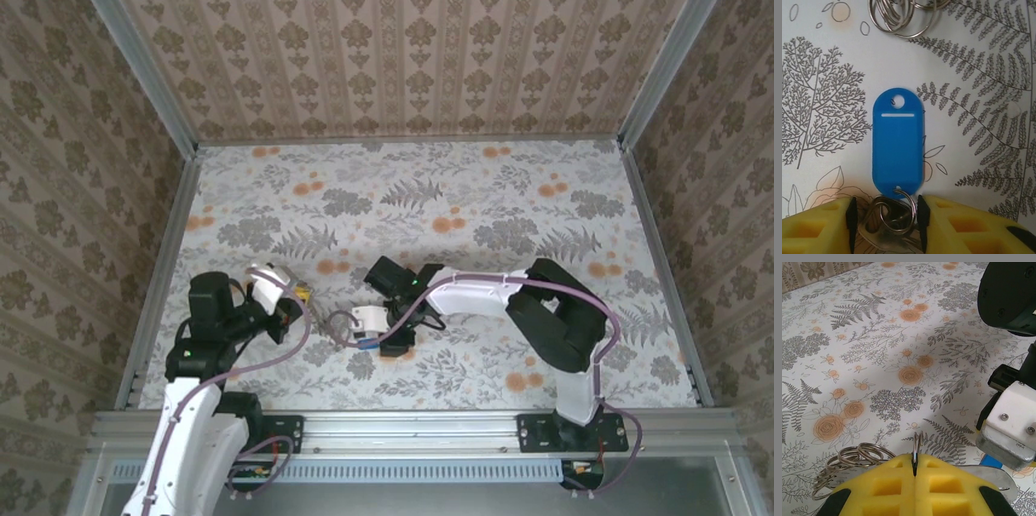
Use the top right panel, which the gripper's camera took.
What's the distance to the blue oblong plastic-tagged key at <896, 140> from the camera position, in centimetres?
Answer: It's about 9.2 centimetres away.
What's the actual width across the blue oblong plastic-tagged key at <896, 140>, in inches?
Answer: Roughly 0.9 inches.
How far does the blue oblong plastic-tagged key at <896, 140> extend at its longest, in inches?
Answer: around 2.0 inches
